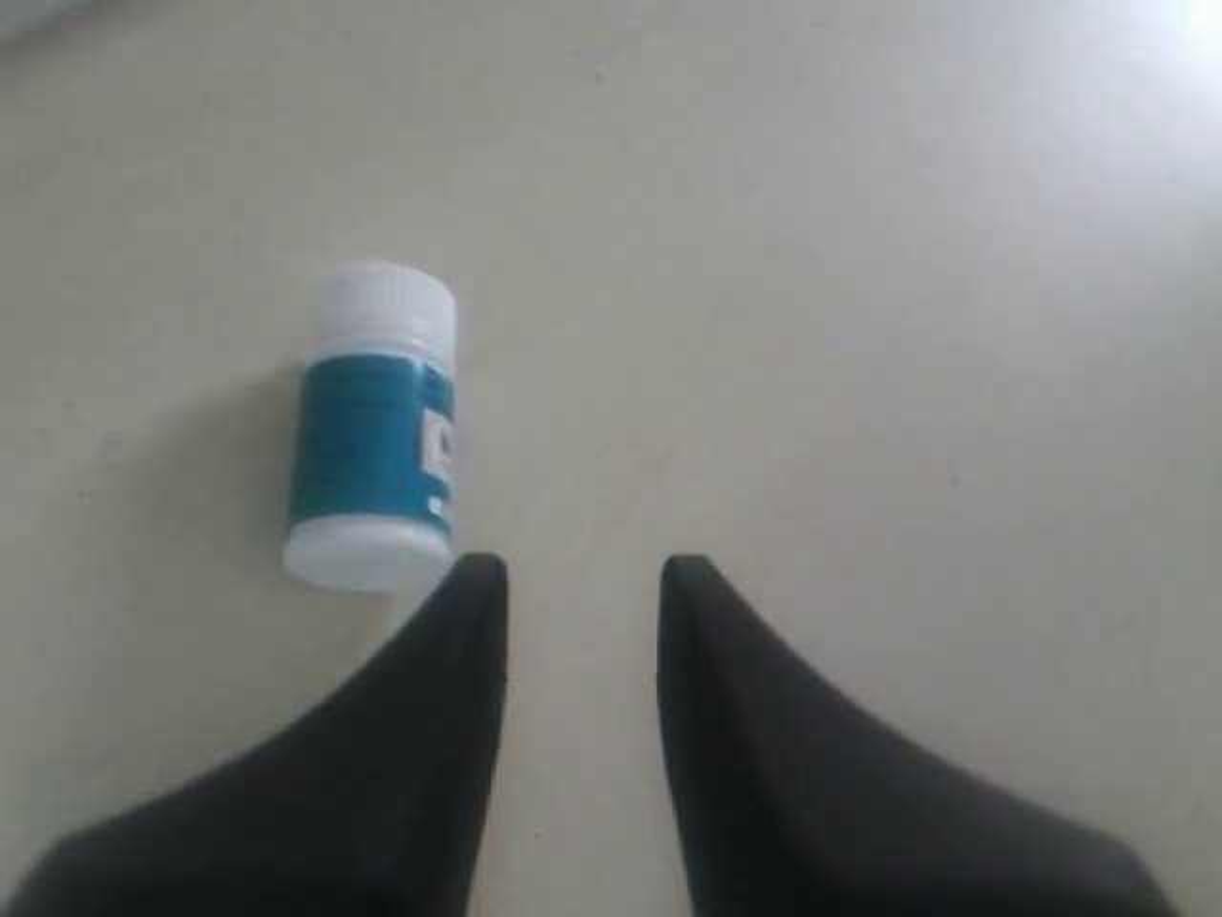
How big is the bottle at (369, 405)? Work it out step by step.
Actual size ~ 7.8 cm
Edge pixels: (366, 591), (372, 262)
Size in pixels = sqrt((372 - 366)**2 + (591 - 262)**2) = 329 px
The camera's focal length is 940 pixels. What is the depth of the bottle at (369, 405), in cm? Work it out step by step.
Distance from the camera = focal length * actual size / size in pixels = 940 * 7.8 / 329 = 22.3 cm
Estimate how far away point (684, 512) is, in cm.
25.2
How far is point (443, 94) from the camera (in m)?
0.299
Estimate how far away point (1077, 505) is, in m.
0.276
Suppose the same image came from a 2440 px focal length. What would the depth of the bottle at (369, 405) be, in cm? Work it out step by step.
Distance from the camera = focal length * actual size / size in pixels = 2440 * 7.8 / 329 = 57.8 cm
